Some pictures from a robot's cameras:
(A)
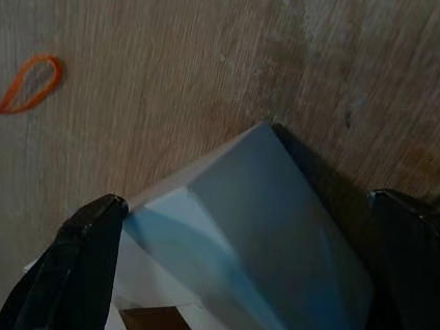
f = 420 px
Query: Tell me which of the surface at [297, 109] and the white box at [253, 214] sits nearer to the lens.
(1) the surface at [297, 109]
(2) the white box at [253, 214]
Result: 2
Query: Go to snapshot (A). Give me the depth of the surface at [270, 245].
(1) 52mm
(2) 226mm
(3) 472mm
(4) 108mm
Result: 4
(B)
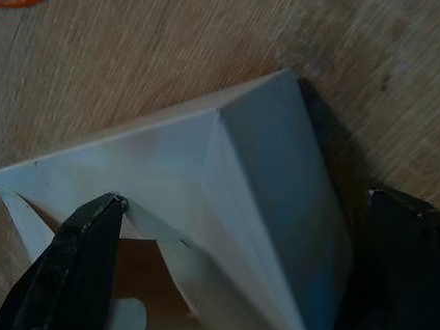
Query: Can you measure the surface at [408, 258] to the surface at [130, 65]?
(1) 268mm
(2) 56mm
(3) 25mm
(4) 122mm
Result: 4
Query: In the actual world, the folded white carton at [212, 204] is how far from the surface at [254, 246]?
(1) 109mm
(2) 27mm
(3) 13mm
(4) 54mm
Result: 3
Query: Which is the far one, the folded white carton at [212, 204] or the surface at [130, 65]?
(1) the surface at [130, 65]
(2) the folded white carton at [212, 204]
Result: 1
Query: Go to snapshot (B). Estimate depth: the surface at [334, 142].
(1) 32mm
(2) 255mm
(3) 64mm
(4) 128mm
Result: 4
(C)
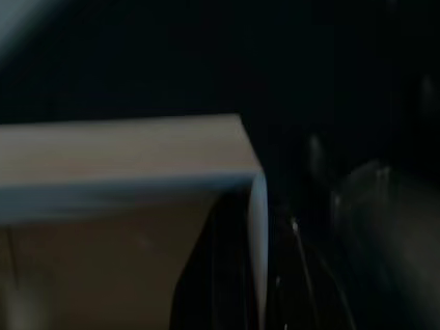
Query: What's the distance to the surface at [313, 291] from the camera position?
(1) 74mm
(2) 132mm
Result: 1
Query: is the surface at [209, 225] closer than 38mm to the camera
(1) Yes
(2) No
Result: 2
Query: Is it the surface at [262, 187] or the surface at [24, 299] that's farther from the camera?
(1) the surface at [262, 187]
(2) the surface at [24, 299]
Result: 2
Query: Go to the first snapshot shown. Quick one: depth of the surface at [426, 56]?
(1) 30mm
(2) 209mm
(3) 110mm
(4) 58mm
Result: 3
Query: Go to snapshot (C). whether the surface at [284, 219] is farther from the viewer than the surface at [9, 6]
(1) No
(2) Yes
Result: 1
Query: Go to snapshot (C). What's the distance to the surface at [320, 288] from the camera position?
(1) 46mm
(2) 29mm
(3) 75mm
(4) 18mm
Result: 3
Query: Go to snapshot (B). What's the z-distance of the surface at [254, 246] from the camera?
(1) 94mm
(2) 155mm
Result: 1
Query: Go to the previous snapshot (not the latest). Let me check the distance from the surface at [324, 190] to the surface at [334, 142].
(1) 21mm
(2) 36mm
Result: 1
